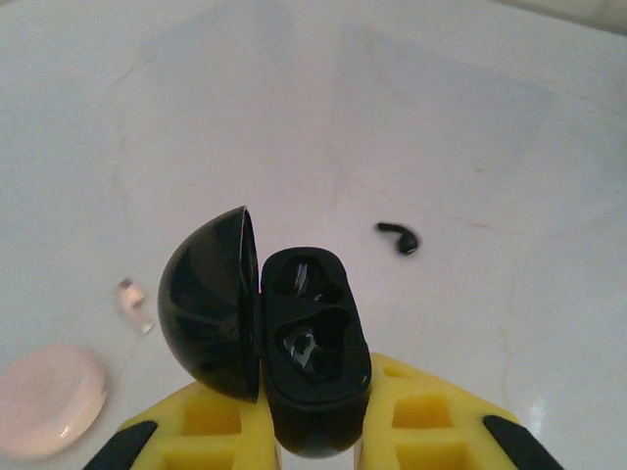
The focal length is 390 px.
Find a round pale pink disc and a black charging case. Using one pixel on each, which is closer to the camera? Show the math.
Round pale pink disc: pixel (53, 391), depth ≈ 17.4 cm
Black charging case: pixel (295, 330), depth ≈ 7.8 cm
Compare the depths: 7.8 < 17.4
Closer to the camera: black charging case
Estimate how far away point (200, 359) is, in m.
0.064
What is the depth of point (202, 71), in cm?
38.5
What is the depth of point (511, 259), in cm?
26.0
